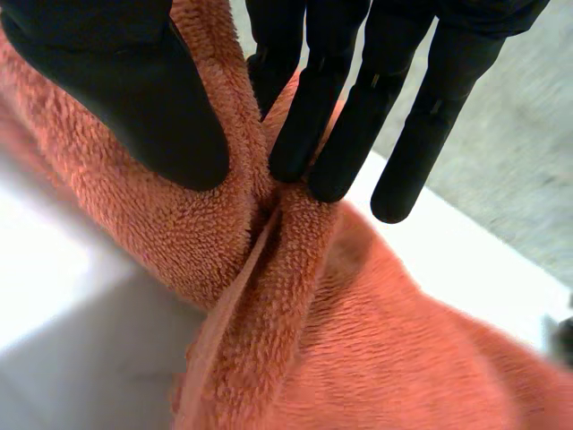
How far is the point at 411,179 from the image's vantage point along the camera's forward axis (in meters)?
0.12

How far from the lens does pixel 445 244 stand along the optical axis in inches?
14.73

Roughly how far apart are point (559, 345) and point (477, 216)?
268 mm

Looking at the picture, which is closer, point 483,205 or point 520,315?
point 520,315

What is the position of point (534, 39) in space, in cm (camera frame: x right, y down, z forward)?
(32.4, -22.2, 45.0)

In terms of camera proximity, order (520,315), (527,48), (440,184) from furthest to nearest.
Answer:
(440,184) > (527,48) > (520,315)

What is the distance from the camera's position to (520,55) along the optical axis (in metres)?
0.46

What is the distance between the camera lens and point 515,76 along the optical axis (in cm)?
46.9

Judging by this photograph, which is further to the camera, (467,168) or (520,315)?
(467,168)

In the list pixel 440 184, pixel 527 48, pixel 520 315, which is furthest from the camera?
pixel 440 184

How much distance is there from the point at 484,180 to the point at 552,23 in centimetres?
20.9

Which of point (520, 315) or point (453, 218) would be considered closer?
point (520, 315)

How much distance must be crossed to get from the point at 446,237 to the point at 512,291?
0.08 meters

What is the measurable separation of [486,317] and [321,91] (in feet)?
0.79

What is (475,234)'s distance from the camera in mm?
481

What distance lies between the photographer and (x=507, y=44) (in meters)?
0.46

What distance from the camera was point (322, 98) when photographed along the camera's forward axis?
0.440 ft

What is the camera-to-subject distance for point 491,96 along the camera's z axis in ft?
1.60

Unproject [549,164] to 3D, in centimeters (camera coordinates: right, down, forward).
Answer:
(36.5, -6.6, 48.0)

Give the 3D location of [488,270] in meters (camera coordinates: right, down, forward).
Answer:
(0.220, 0.062, 0.376)

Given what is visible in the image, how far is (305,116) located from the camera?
0.13 meters

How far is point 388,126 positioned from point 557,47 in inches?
8.91

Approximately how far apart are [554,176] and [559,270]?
0.14 metres
